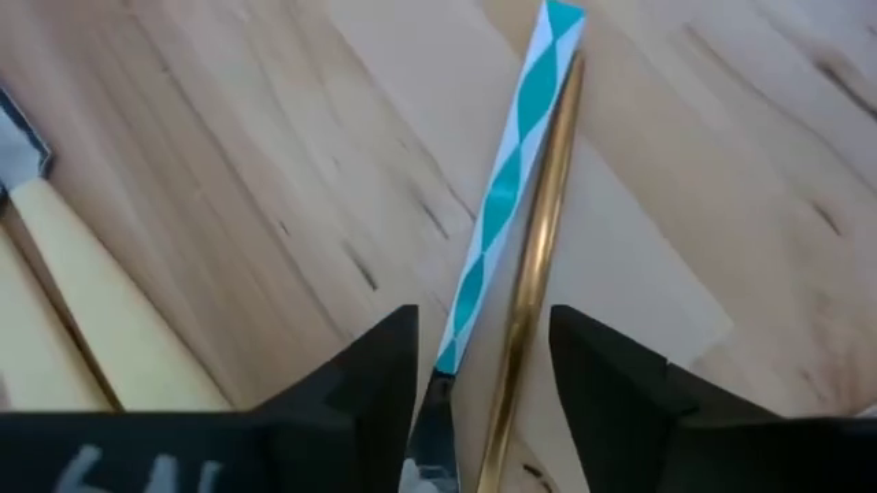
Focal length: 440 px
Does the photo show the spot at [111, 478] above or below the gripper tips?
In the photo, the spot at [111, 478] is below the gripper tips.
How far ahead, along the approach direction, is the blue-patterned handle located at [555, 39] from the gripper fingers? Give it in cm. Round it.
Around 5 cm to go.
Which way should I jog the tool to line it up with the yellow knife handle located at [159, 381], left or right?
left
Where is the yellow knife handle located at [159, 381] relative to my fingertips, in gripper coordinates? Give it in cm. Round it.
The fingertips will meet the yellow knife handle located at [159, 381] after a gripper-frame move of 10 cm to the left, 3 cm down and 1 cm forward.
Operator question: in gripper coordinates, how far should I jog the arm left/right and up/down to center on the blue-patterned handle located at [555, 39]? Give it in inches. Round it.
To line the gripper up with the blue-patterned handle located at [555, 39] in its own frame, it should move 1 in to the right and 3 in up.
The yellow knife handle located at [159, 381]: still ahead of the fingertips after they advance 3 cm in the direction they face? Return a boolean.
false
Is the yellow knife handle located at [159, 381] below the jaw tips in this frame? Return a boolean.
True.
